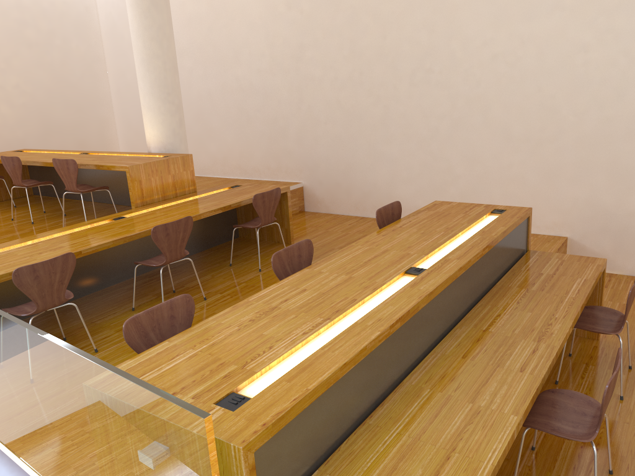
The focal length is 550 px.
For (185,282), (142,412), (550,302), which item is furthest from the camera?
(185,282)

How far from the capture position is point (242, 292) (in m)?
4.44

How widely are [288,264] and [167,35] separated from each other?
3.54 metres

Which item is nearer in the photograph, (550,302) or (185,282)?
(550,302)

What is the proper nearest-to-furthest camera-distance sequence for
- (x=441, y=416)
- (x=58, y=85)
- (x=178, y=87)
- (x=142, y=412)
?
(x=142, y=412), (x=441, y=416), (x=178, y=87), (x=58, y=85)

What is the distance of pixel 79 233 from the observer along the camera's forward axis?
4.17 m

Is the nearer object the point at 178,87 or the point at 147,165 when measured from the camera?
the point at 147,165

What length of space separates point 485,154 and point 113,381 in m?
4.69

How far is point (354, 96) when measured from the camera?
626cm

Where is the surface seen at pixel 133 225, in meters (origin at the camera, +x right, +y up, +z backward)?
(-1.45, 0.10, -4.31)

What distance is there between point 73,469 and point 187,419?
98cm

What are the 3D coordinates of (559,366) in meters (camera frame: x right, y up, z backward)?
(1.50, -0.80, -3.41)

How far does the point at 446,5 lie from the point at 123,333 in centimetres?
462

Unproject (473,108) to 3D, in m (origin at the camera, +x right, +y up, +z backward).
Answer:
(1.57, 1.30, -5.53)

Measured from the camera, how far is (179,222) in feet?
13.2

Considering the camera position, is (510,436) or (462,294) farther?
(462,294)

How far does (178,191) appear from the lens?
5.36 metres

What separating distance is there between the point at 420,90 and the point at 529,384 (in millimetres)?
4070

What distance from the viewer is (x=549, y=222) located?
539 centimetres

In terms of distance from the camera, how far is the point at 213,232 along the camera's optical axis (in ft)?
18.8

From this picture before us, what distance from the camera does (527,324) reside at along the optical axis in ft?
9.56

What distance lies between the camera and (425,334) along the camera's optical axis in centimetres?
265

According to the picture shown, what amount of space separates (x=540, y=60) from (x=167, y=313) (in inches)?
167
